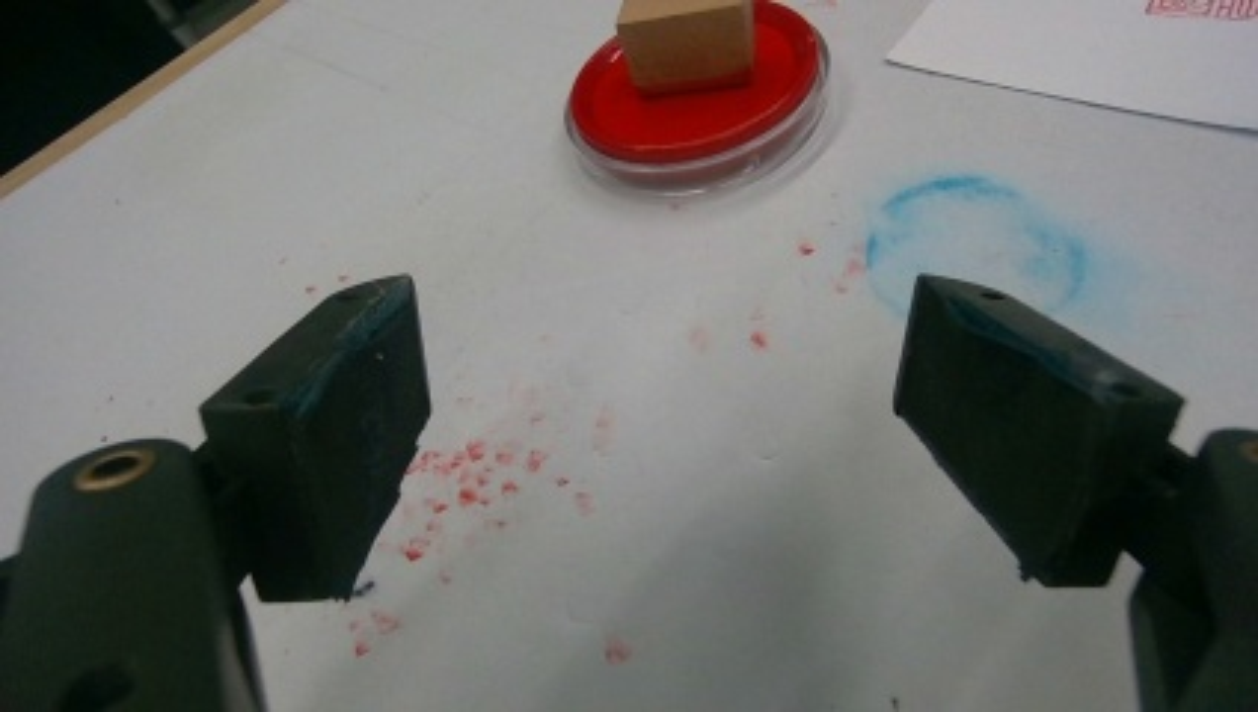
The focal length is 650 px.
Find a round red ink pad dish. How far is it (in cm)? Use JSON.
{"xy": [674, 143], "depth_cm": 17.5}
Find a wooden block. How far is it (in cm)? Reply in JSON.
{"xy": [686, 37], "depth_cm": 17.3}
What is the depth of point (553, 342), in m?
0.17
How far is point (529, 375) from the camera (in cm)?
16.4
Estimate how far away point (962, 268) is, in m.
0.15
